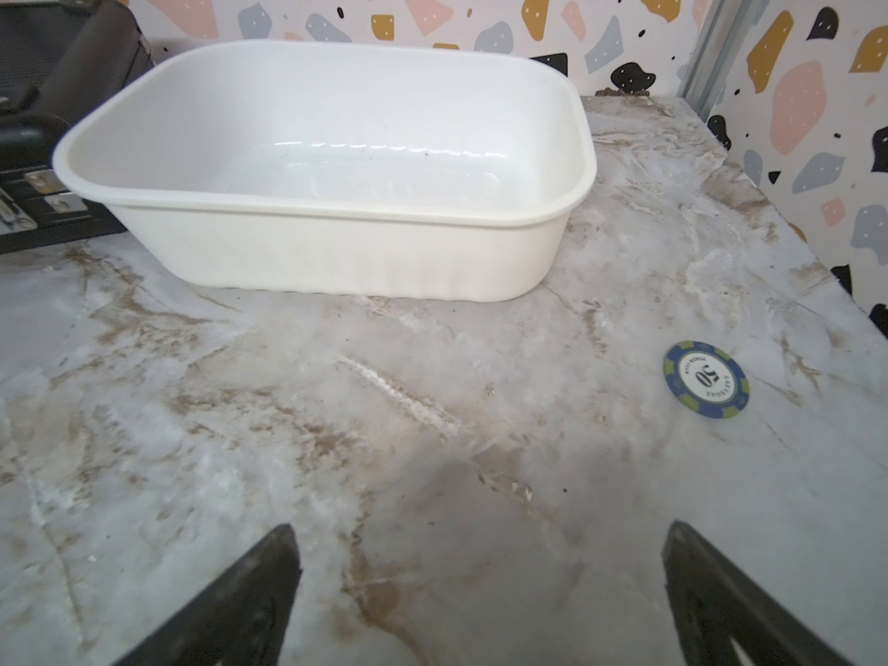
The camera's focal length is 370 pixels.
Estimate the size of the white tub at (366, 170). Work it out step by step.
Real span ≈ 23.0 cm
Edge pixels: (54, 153), (592, 182)
Span in pixels = sqrt((592 - 54)^2 + (182 - 153)^2) = 539 px
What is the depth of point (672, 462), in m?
0.160
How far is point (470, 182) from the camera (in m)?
0.273
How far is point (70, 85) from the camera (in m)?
0.204
